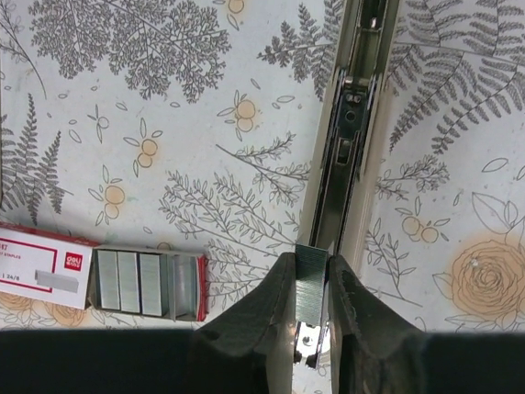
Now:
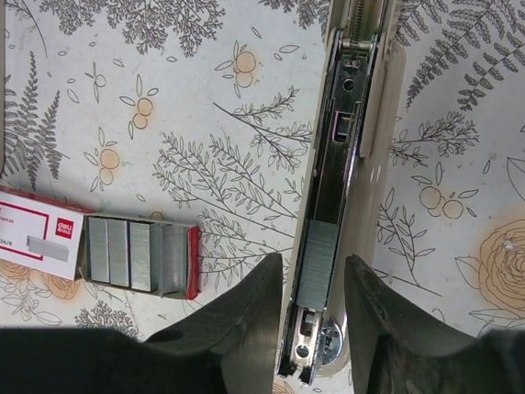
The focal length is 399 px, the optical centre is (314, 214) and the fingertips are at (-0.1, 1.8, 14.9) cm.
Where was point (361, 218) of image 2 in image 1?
[354, 245]
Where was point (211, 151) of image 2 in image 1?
[215, 188]
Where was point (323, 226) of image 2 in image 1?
[320, 251]
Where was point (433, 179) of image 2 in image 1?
[413, 210]
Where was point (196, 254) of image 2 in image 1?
[204, 280]
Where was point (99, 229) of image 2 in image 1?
[109, 261]
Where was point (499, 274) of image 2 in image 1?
[468, 286]
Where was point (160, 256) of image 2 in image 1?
[170, 283]
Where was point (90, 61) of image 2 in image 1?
[92, 104]
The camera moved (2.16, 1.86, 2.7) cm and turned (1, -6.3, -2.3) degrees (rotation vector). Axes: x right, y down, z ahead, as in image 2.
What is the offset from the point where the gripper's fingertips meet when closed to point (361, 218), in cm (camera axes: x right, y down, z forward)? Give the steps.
Same point in image 1: (354, 245)
Lens distortion: small
With the camera's turn undone = (354, 245) rotated by (-1, 6.3, 2.3) degrees = (398, 255)
Shift in x = 398 − 361 = 37 px
Pixels from centre = 398 − 314 = 84 px
Depth = (focal length × move right − pixels from centre × move ahead) ÷ shift = (399 × 2.16 − 84 × 2.7) ÷ 37 = (861.84 − 226.8) ÷ 37 = 635.04 ÷ 37 = 17.2 cm
Right of the camera = (x − centre x) × depth ÷ focal length = (361 − 314) × 17.2 ÷ 399 = 2.0 cm
Down from the camera = (y − centre y) × depth ÷ focal length = (218 − 214) × 17.2 ÷ 399 = 0.2 cm
From the fingertips = (right, down, depth) − fingertips = (2.0, 0.2, 17.2) − (-0.1, 1.8, 14.9) = (2.1, -1.6, 2.3) cm
Between the fingers? no
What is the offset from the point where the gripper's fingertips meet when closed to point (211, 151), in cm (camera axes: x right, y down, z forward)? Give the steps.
Same point in image 1: (215, 188)
Lens distortion: small
With the camera's turn undone = (215, 188) rotated by (-1, 6.3, 2.3) degrees = (262, 192)
Shift in x = 262 − 211 = 51 px
Pixels from centre = 262 − 314 = -52 px
Depth = (focal length × move right − pixels from centre × move ahead) ÷ shift = (399 × 2.16 − (-52) × 2.7) ÷ 51 = (861.84 − (-140.4)) ÷ 51 = 1002.24 ÷ 51 = 19.7 cm
Right of the camera = (x − centre x) × depth ÷ focal length = (211 − 314) × 19.7 ÷ 399 = -5.1 cm
Down from the camera = (y − centre y) × depth ÷ focal length = (151 − 214) × 19.7 ÷ 399 = -3.1 cm
From the fingertips = (right, down, depth) − fingertips = (-5.1, -3.1, 19.7) − (-0.1, 1.8, 14.9) = (-5.0, -4.9, 4.8) cm
Between the fingers? no
